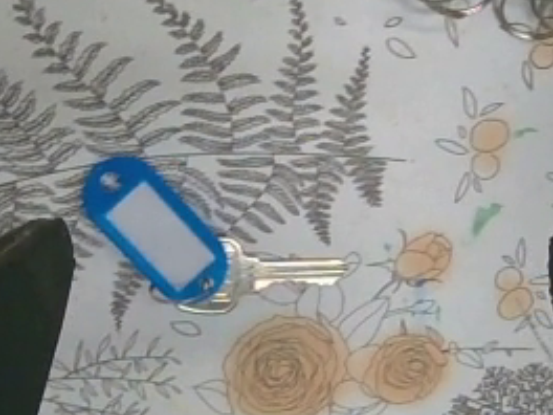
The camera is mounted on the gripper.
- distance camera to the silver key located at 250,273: 25 centimeters
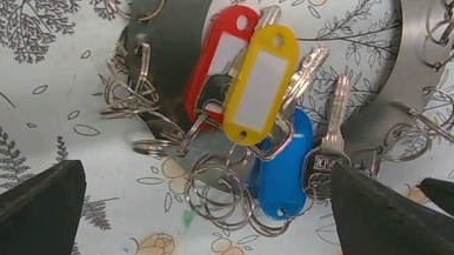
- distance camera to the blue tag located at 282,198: 19 centimeters
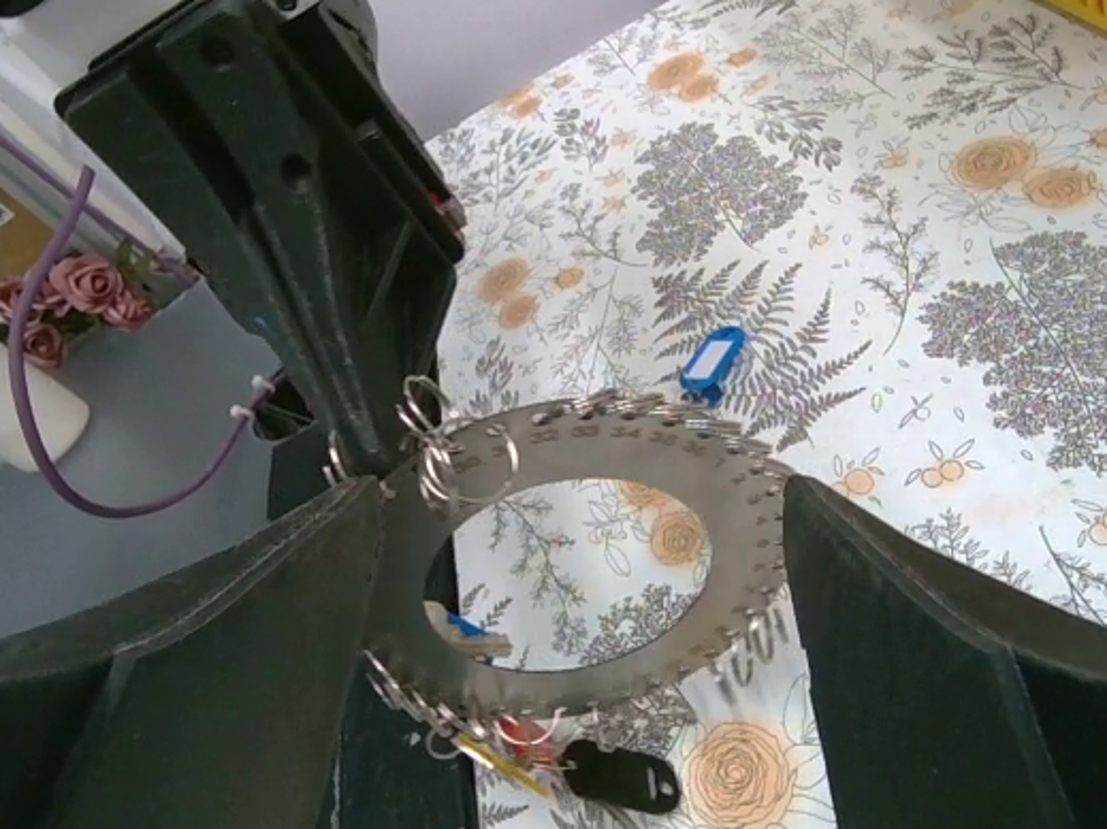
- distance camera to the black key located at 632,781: 31 centimeters
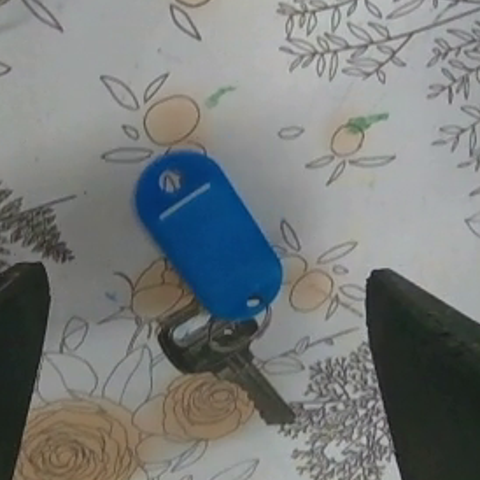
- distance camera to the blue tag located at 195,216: 16 centimeters
